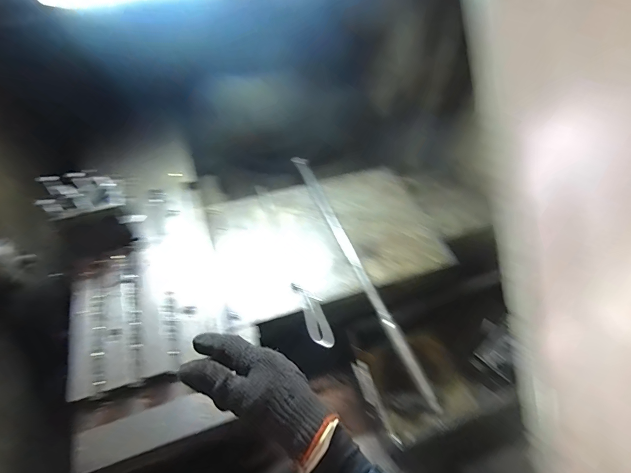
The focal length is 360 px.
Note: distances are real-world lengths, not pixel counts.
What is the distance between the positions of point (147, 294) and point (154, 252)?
3.00 inches

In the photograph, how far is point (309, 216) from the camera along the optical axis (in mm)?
746

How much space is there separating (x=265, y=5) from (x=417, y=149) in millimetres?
568

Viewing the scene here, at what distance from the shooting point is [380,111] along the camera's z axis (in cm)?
98.1

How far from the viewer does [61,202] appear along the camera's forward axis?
1.732 feet

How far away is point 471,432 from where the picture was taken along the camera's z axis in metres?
0.630

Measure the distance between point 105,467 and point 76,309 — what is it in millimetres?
220

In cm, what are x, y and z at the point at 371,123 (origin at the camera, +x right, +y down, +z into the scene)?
(15.4, -30.8, 99.2)

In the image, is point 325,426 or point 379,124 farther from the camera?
point 379,124

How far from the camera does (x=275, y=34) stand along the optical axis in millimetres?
752

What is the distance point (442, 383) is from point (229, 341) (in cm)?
54.8

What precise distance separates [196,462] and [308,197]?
0.542 meters

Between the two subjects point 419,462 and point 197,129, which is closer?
point 419,462

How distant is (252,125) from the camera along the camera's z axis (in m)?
0.865

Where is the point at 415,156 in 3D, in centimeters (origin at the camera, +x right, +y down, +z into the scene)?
(29.3, -23.4, 106.7)

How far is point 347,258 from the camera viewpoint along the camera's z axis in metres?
0.682

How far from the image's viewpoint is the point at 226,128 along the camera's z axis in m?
0.832

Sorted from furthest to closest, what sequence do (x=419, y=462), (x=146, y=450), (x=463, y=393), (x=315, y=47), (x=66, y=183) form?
(x=315, y=47)
(x=463, y=393)
(x=419, y=462)
(x=66, y=183)
(x=146, y=450)

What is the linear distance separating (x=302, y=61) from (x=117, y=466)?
808 mm

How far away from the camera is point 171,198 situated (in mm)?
686

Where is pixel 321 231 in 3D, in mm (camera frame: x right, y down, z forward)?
(13, -10, 722)

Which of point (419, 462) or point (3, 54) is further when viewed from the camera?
point (419, 462)

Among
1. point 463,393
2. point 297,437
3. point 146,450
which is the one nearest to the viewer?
point 297,437
